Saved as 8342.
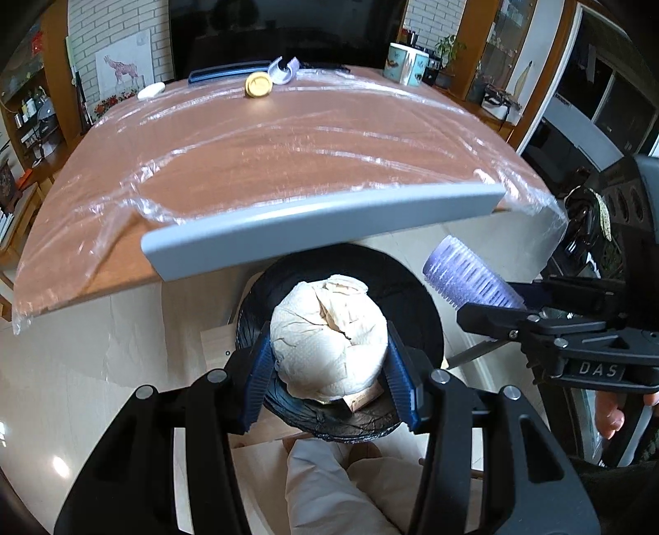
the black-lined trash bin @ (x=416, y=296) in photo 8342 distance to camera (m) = 0.307
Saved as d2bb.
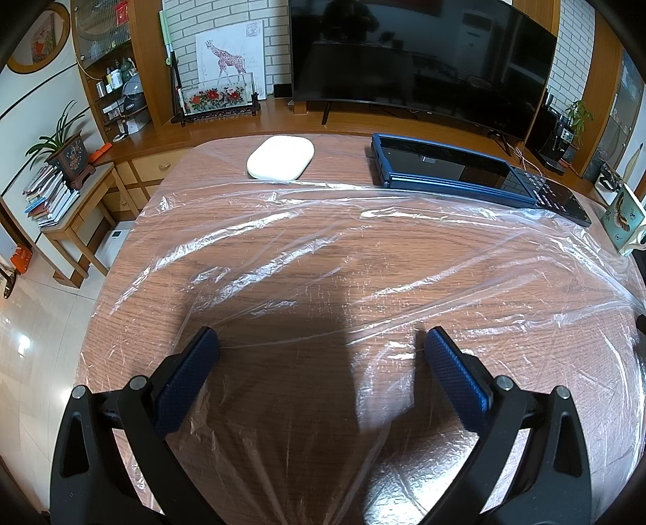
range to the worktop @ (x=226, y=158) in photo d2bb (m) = 0.198
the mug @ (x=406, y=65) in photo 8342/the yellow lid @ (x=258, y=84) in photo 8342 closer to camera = yellow lid
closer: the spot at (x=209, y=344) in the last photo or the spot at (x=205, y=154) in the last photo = spot at (x=209, y=344) in the last photo
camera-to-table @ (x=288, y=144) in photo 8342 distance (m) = 0.204
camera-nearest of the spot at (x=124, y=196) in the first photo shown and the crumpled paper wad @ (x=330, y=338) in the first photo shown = crumpled paper wad @ (x=330, y=338) in the first photo shown
